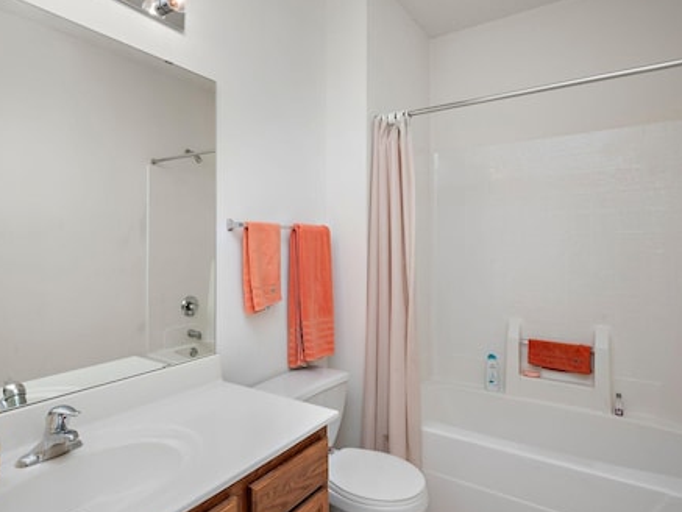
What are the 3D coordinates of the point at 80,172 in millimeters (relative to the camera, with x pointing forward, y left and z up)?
(1190, 759, 244)

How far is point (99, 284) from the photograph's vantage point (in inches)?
49.3

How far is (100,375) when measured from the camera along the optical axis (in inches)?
48.9

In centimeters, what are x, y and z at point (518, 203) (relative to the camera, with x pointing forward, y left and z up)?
(260, -104, 32)

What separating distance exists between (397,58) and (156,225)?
1714mm

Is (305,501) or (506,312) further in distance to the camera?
(506,312)

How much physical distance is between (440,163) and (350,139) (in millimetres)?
867

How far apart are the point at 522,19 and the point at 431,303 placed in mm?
1811

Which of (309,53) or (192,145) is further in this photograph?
(309,53)

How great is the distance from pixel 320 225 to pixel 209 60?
3.04 ft

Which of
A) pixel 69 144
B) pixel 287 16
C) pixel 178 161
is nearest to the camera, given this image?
pixel 69 144

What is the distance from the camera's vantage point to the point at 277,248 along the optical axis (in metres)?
1.83

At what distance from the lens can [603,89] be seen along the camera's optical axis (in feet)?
7.80

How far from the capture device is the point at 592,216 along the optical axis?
7.89 feet

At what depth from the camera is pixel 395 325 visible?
2082 millimetres

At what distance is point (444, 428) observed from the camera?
7.04ft

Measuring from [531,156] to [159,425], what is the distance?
7.73 ft

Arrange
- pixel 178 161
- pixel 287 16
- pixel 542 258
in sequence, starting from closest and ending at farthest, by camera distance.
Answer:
pixel 178 161, pixel 287 16, pixel 542 258

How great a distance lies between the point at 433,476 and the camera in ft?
6.96

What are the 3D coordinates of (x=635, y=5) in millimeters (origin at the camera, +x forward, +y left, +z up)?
(2309, -1545, 1325)

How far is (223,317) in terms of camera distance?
1.67 metres

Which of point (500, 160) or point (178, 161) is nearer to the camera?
point (178, 161)

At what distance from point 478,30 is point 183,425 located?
2762mm
